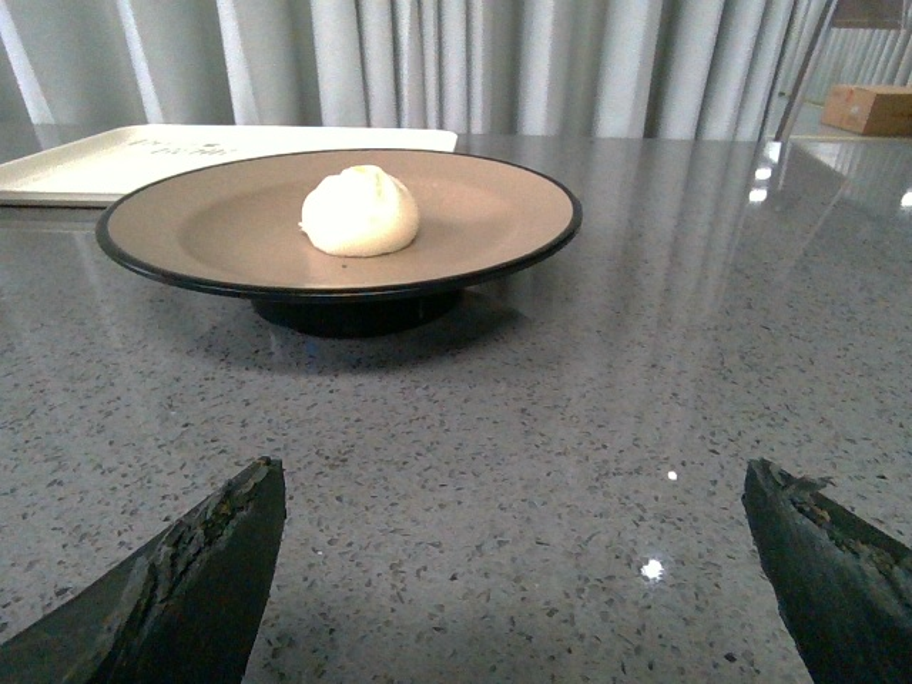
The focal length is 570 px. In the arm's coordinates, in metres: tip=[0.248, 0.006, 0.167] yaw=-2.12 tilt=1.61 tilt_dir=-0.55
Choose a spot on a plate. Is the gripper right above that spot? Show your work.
Plate: pixel (470, 215)
Spot straight below the gripper: (498, 670)
Offset right in the image ≈ -0.001 m
Offset up in the image ≈ 0.245 m
Image right, in the arm's axes = (cos(yaw), sin(yaw)) = (cos(-2.12), sin(-2.12)) = (-0.522, -0.853)
Image up, in the arm's axes = (-sin(yaw), cos(yaw)) = (0.853, -0.522)
Move = offset right × image right + offset up × image up = -0.001 × (-0.522, -0.853) + 0.245 × (0.853, -0.522) = (0.210, -0.127) m
Target = tip + move = (0.248, 0.006) + (0.210, -0.127) = (0.458, -0.121) m
Distance to move = √(0.210² + (-0.127)²) = 0.245 m
Lined up (within 0.02 m)? 0.245 ≥ 0.02, so no
